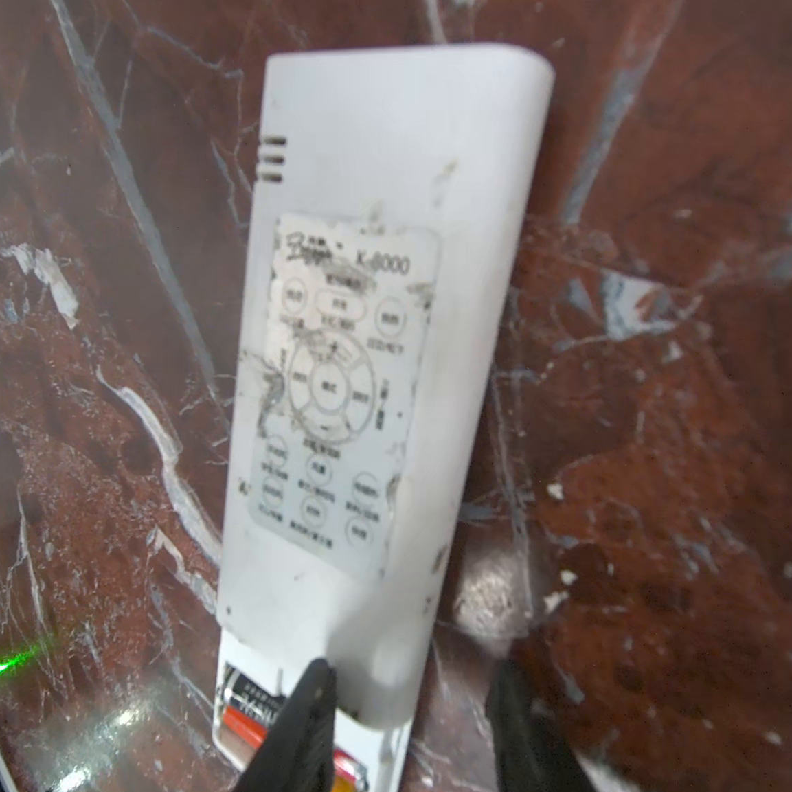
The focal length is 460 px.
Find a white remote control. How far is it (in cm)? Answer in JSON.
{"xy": [400, 135], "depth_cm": 7.5}
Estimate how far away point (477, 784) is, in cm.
10.3
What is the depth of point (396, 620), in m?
0.087
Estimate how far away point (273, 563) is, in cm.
10.0
